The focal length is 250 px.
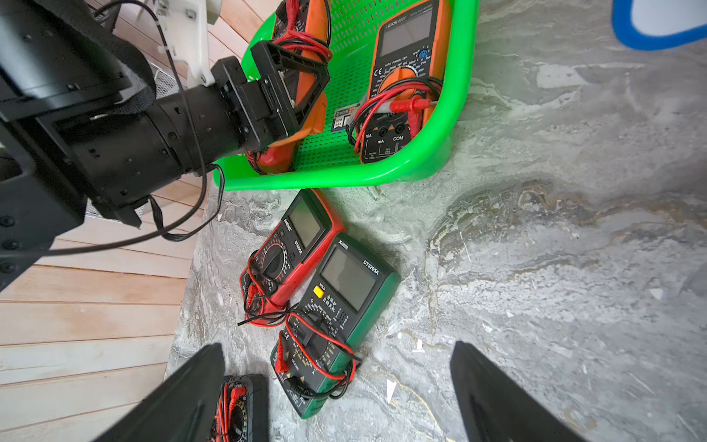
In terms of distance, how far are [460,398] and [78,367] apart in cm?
75.9

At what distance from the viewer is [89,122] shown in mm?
153

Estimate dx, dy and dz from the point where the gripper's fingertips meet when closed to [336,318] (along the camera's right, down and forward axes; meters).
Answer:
(-0.004, 0.047, 0.163)

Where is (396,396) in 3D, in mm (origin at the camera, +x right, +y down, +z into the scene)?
(54, 158, 233)

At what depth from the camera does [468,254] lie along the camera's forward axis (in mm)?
221

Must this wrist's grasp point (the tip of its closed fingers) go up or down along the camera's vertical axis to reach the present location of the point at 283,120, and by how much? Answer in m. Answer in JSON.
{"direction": "up", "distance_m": 0.126}

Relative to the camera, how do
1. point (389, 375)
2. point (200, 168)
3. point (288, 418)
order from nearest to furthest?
1. point (200, 168)
2. point (389, 375)
3. point (288, 418)

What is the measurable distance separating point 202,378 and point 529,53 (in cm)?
32.3

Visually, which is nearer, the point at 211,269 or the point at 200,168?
the point at 200,168

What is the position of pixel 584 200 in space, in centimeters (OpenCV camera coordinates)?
(17.9, -1.2, 18.0)

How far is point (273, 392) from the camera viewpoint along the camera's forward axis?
33.6 cm

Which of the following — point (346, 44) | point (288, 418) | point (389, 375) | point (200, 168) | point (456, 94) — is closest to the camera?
point (456, 94)

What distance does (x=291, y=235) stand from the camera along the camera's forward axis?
33.5 cm

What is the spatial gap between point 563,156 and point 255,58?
252mm

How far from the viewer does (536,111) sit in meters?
0.21

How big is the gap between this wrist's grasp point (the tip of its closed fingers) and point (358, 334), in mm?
164

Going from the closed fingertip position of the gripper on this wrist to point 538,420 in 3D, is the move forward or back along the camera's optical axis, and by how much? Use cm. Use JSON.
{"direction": "back", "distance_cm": 3.3}

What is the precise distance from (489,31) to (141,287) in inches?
31.17

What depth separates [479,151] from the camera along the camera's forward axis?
0.23 meters

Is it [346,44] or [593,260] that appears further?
[346,44]

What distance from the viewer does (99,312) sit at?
1.770ft

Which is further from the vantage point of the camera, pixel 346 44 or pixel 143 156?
pixel 346 44

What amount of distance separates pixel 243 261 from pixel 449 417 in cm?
38.5

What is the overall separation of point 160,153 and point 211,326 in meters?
0.41

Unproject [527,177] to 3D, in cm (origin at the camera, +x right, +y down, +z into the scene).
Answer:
(15.8, -3.1, 20.6)

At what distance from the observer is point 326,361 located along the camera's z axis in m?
0.25

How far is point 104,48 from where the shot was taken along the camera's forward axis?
143mm
